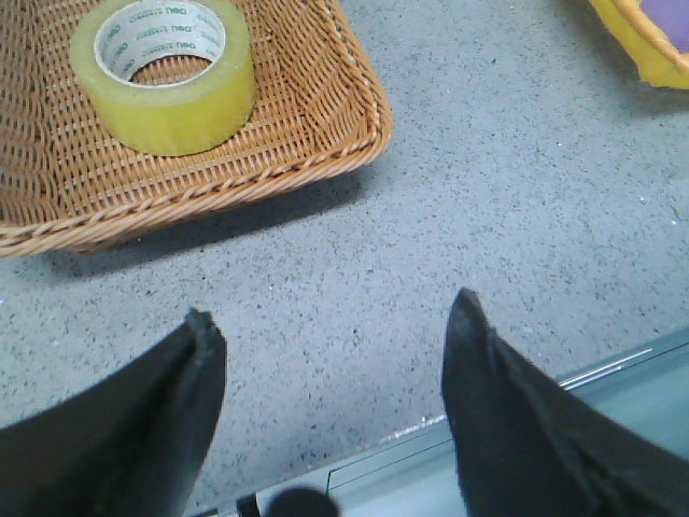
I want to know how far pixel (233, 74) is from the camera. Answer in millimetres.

About 327 millimetres

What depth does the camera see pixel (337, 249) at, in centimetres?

About 34.4 centimetres

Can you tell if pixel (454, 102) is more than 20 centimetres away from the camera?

Yep

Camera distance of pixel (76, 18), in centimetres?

About 42.1 centimetres

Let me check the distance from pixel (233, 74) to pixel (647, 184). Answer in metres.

About 0.295 metres

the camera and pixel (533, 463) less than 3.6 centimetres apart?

Nope

